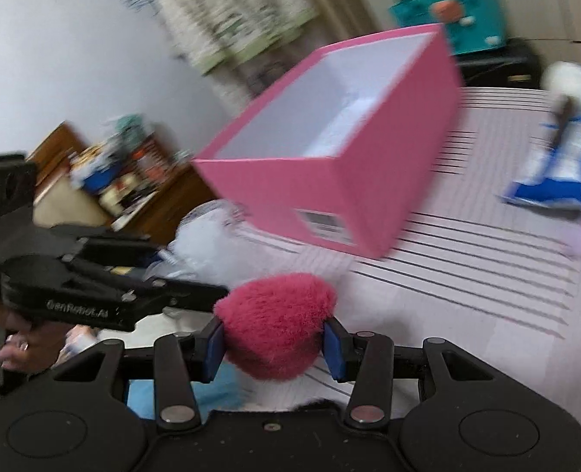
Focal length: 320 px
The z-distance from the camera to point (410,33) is 0.33 m.
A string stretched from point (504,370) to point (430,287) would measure 0.09 m.
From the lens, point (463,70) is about 0.73 m away.
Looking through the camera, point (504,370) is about 0.15 m away.
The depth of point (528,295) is 0.17 m.
